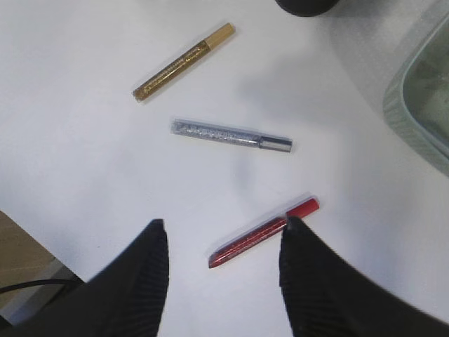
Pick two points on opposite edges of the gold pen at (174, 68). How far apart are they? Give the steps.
Actual size ~ 13.0 cm
Endpoints: (135, 98), (232, 26)
Apparent size = sqrt((232 - 135)**2 + (98 - 26)**2) = 121 px
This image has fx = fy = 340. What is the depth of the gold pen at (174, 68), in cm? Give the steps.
Depth = focal length * actual size / apparent size = 340 * 13.0 / 121 = 36.5 cm
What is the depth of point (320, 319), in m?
0.08
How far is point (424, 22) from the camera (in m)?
0.35
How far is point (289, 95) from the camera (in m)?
0.36
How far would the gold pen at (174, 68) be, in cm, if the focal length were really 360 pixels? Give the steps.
Depth = focal length * actual size / apparent size = 360 * 13.0 / 121 = 38.7 cm
